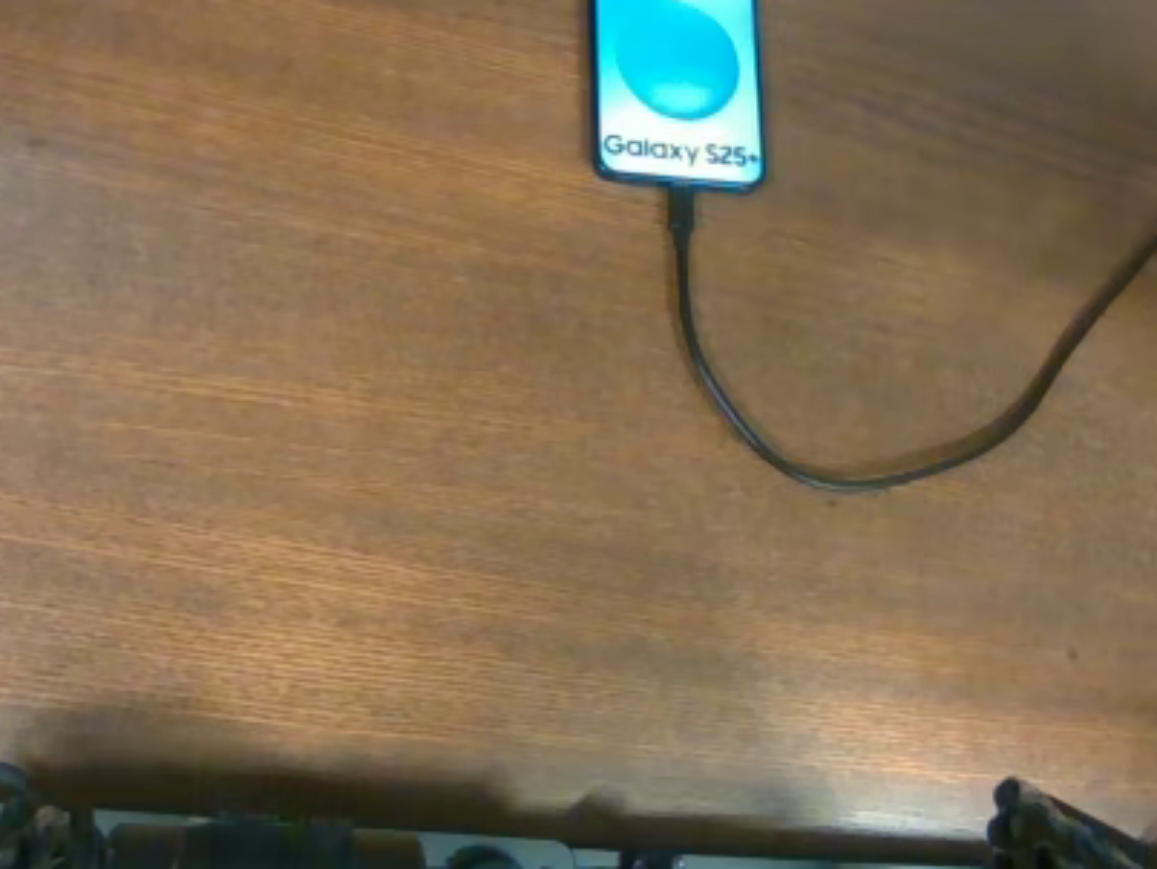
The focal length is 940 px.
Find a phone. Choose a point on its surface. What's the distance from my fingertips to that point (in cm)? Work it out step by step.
Where the fingertips would meet: at (548, 848), depth ~ 9.5 cm
Phone: at (680, 130), depth ~ 39.4 cm
Ahead = object depth - fingertip depth = 39.4 - 9.5 = 29.9 cm
Right of the fingertips ~ 5.3 cm
Down from the fingertips ~ -19.7 cm
Straight-line distance = sqrt(ahead**2 + right**2 + down**2) = sqrt(29.9**2 + 5.3**2 + (-19.7)**2) = 36.2 cm
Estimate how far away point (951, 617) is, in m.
0.407
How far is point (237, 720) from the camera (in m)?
0.332
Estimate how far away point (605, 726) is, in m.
0.364
